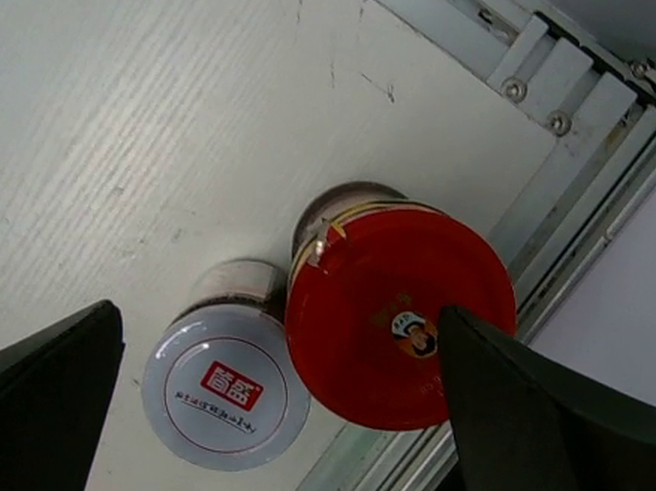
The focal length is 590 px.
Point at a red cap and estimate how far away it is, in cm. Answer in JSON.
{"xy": [366, 306], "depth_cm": 16.0}
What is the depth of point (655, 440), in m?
0.07
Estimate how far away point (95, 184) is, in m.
0.29
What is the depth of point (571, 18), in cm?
30.9
